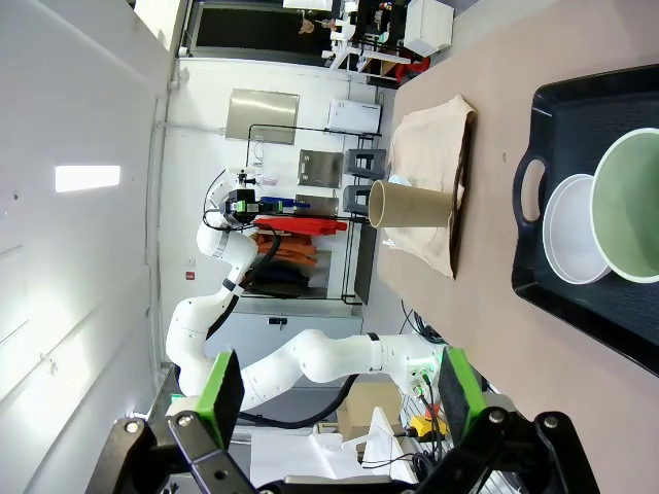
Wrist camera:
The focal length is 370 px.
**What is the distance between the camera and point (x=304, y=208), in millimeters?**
Point (x=304, y=208) sits about 4439 mm away.

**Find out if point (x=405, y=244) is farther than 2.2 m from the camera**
No

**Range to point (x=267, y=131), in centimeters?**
I'd estimate 427.2 cm.

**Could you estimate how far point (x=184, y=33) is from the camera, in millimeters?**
Roughly 3826 mm.

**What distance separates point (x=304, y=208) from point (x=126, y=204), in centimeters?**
About 205.9 cm.

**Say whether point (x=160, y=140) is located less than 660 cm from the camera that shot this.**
Yes

